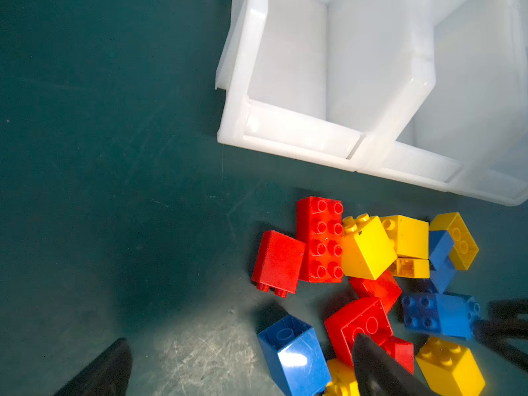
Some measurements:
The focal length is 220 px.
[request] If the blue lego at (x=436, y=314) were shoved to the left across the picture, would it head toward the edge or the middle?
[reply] the middle
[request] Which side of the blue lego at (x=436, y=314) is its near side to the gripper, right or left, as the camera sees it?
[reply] left
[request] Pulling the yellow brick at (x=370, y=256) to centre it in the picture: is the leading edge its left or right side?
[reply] left
